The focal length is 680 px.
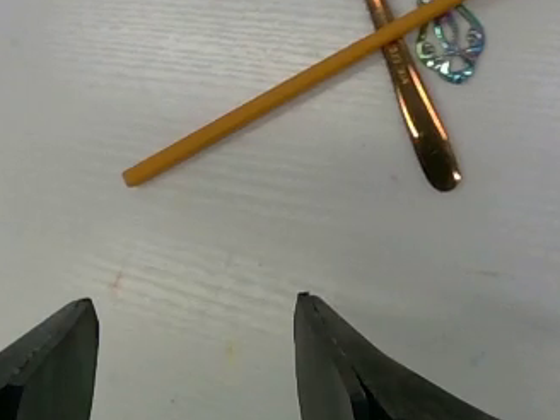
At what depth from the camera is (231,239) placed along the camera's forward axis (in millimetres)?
249

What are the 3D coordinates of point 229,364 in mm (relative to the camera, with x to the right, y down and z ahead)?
(-19, 58, 253)

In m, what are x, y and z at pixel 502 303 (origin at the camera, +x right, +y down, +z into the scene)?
(0.072, 0.030, 0.224)

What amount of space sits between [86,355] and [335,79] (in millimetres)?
139

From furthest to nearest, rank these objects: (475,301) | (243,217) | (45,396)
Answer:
1. (243,217)
2. (475,301)
3. (45,396)

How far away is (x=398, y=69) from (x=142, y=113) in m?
0.10

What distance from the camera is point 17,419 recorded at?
0.09m

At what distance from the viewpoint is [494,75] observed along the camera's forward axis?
0.22 meters

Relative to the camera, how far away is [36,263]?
10.80 inches

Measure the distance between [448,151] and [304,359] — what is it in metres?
0.12

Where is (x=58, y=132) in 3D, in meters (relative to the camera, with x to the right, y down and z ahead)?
(-0.089, -0.031, 0.266)

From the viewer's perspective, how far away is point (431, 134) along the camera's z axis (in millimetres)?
225

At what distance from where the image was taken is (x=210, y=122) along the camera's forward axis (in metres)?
0.25

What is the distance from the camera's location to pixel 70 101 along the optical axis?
26.4 centimetres

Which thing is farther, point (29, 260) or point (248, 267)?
point (29, 260)

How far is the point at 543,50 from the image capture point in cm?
21.5

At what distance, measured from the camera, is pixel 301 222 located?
0.24 meters

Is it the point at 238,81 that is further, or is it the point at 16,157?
the point at 16,157

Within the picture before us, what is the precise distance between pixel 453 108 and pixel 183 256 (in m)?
0.11

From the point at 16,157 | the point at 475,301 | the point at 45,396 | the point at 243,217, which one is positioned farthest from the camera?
the point at 16,157

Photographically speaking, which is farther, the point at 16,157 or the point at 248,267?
the point at 16,157

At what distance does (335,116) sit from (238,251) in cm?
6.0
